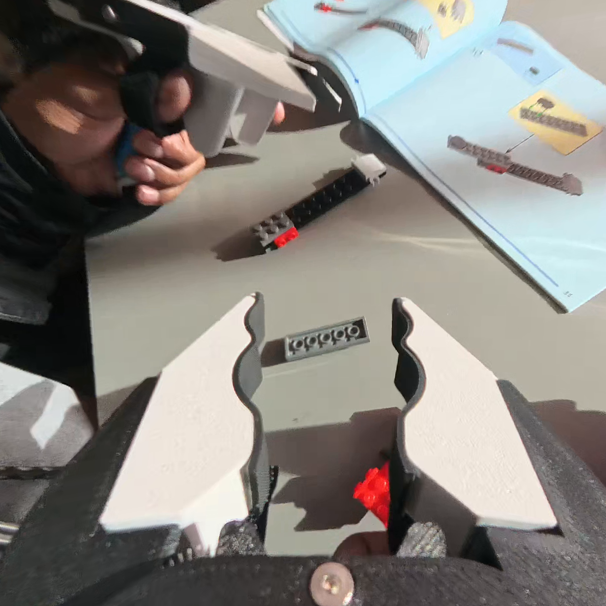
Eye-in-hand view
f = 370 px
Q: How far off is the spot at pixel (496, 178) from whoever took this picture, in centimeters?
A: roughly 22.5 centimeters
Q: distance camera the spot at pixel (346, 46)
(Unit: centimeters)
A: roughly 27.6 centimeters
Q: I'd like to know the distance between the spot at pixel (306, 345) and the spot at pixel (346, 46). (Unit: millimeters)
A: roughly 217 millimeters
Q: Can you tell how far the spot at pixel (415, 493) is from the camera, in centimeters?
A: roughly 6.6 centimeters
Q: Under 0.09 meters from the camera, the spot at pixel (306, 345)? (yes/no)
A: no
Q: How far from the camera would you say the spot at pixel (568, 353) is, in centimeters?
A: roughly 17.1 centimeters
